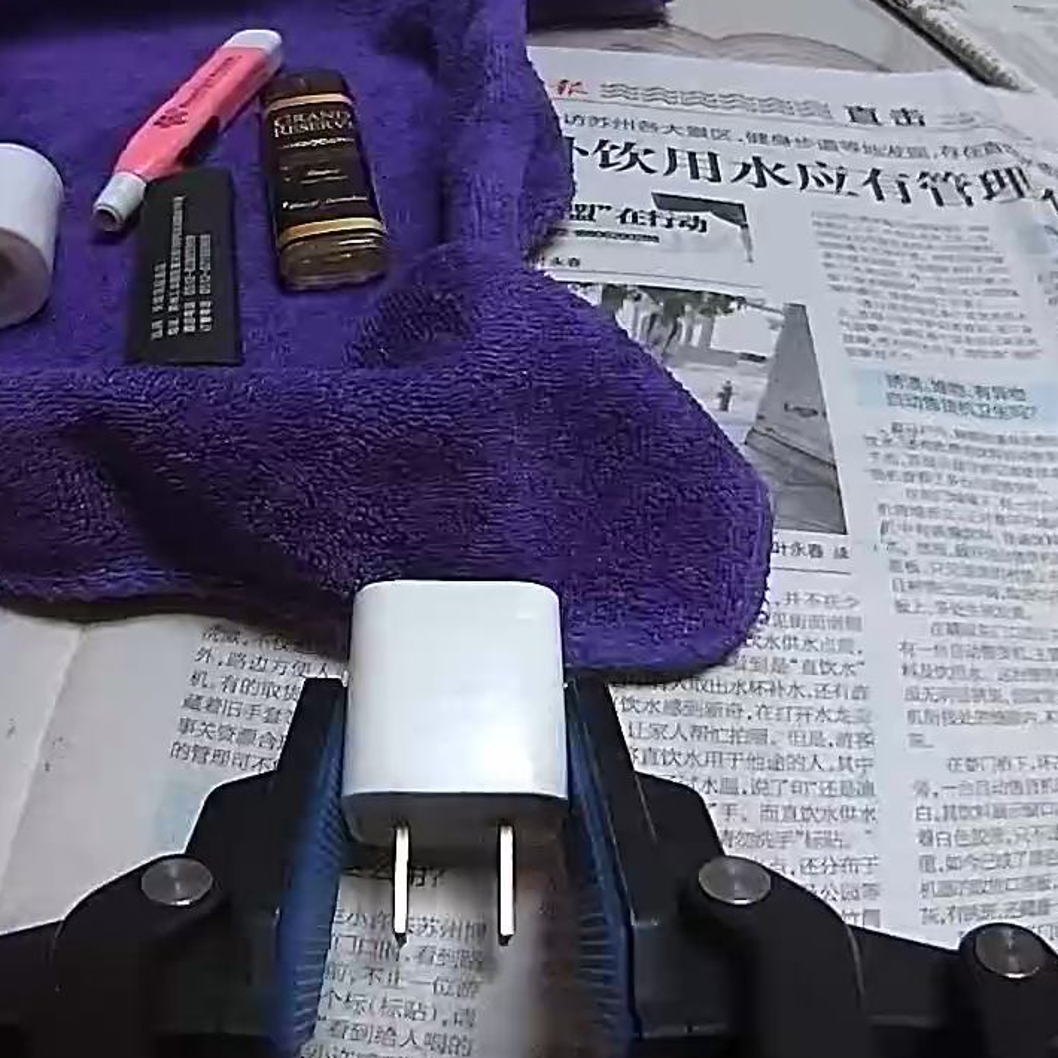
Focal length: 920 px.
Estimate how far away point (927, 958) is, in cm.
7.0
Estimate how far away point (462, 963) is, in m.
0.11
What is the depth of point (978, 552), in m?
0.14
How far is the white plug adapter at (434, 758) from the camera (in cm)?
10.8
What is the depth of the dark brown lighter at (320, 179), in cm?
19.7
